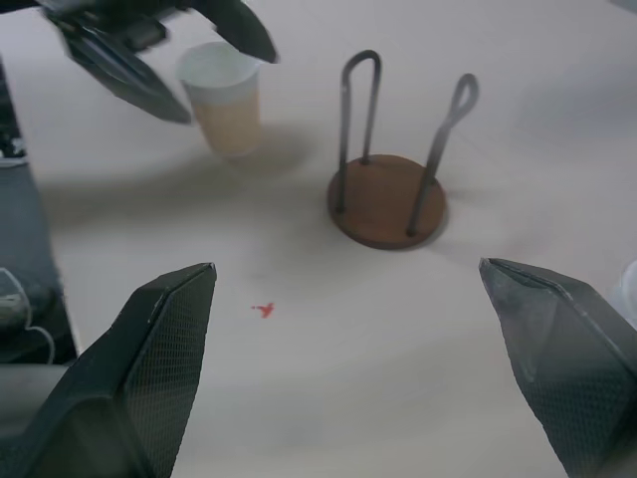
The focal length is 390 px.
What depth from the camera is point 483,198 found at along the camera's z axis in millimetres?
364

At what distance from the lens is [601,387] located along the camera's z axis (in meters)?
0.062

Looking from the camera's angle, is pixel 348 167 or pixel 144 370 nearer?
pixel 144 370

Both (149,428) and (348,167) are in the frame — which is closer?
(149,428)

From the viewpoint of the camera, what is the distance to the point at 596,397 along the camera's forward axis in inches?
2.46

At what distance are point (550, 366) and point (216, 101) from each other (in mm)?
326

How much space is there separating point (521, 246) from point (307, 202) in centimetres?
19.0

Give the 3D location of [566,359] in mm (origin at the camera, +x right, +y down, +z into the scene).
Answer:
(45, 22, 69)

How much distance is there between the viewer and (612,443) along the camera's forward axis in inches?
2.40

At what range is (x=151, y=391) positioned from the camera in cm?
6.4

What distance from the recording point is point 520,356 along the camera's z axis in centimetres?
8.2

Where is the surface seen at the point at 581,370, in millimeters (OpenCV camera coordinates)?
(45, 22, 66)

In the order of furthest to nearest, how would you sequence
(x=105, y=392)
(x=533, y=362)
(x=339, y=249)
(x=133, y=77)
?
(x=339, y=249), (x=133, y=77), (x=533, y=362), (x=105, y=392)

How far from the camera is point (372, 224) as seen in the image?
33.7 centimetres

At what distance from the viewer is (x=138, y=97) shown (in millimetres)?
196

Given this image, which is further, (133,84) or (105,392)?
(133,84)

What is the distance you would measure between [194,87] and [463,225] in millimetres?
260

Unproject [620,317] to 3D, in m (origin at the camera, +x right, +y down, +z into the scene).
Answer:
(0.052, 0.013, 0.066)

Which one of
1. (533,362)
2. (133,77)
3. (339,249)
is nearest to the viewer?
(533,362)

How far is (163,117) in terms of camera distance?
0.200 metres

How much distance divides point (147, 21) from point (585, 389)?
0.261 m

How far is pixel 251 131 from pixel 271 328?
0.636ft

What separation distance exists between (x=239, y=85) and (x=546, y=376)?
322 millimetres
